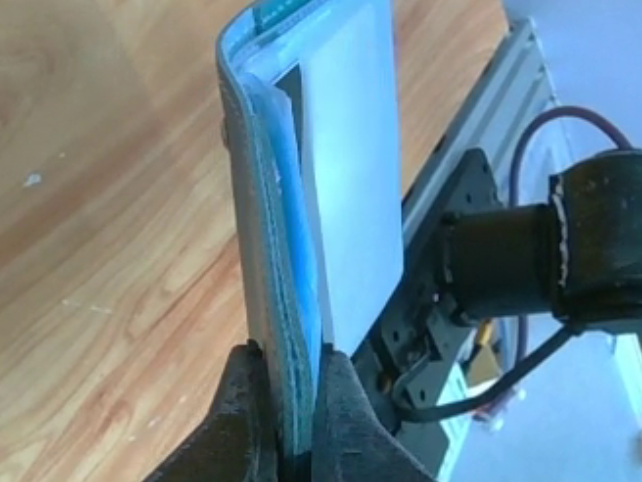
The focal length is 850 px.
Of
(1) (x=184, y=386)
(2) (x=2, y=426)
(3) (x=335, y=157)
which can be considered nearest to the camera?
(3) (x=335, y=157)

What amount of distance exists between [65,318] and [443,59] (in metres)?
0.36

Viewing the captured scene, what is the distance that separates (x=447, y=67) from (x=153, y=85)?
0.28m

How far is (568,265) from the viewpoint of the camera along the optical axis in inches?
17.05

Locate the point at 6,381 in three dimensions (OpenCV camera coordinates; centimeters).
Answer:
(-9.4, 4.2, 25.0)

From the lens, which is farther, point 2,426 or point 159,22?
point 159,22

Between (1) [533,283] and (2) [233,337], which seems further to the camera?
(1) [533,283]

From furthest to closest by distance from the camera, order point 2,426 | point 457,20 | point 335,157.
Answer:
point 457,20, point 2,426, point 335,157

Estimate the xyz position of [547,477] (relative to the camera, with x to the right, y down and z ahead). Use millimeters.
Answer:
(163, 171, 609)

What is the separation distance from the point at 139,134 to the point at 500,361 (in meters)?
0.33

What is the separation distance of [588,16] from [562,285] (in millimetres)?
350

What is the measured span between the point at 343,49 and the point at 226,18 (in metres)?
0.20

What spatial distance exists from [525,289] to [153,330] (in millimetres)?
235

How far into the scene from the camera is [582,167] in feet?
1.43

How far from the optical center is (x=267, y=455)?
95mm

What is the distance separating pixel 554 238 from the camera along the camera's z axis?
451 millimetres

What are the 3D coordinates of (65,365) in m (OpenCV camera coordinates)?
(-0.082, 0.040, 0.268)

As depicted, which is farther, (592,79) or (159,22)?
(592,79)

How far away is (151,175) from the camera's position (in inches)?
12.39

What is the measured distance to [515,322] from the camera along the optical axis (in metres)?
0.59

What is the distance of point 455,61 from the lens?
576 mm

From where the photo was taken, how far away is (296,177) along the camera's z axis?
123mm

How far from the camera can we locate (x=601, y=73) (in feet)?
2.39
